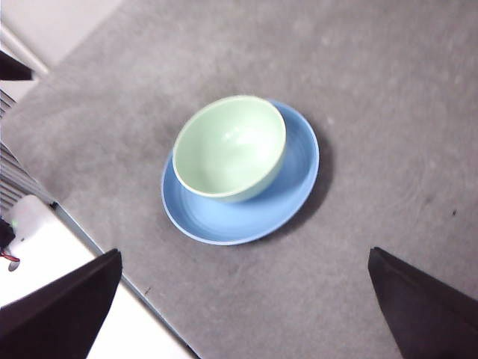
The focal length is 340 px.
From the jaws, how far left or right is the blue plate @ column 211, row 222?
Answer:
3.9 cm left.
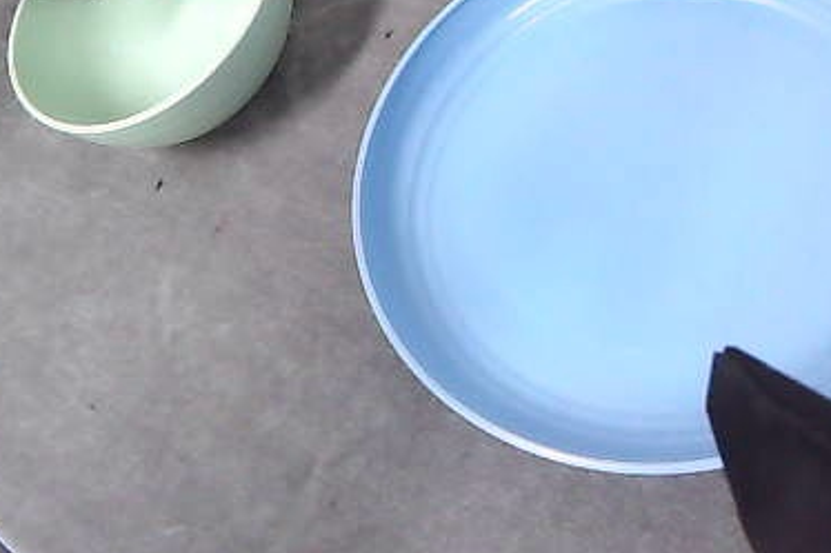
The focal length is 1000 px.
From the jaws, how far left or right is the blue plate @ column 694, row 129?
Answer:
12.1 cm right.
